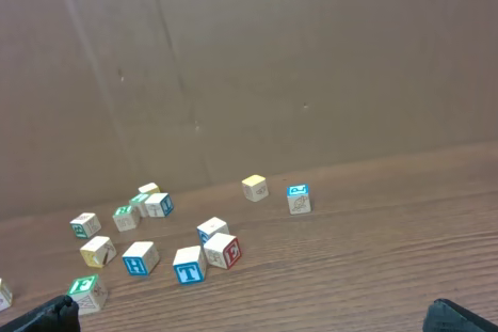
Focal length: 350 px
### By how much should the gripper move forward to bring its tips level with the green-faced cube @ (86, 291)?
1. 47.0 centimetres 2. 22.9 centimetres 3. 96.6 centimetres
2

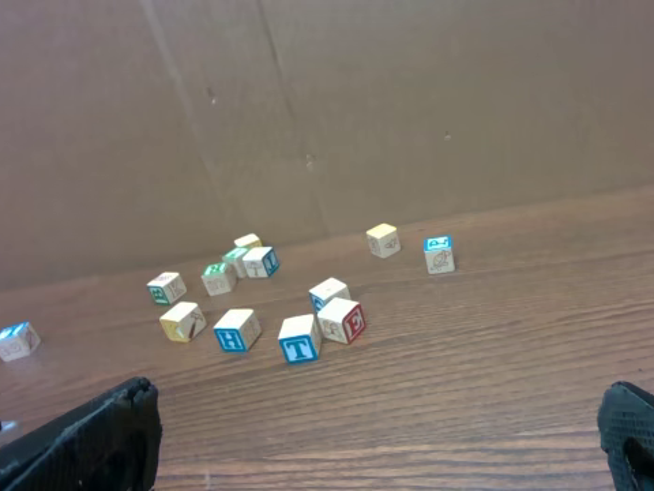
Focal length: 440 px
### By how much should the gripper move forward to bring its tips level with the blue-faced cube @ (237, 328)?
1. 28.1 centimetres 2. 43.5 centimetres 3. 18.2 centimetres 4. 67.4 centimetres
1

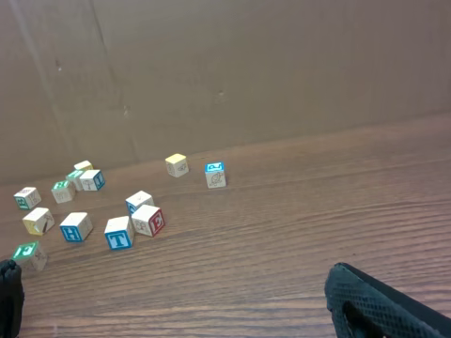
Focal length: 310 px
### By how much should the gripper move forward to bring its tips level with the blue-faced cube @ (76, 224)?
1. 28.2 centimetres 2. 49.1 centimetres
1

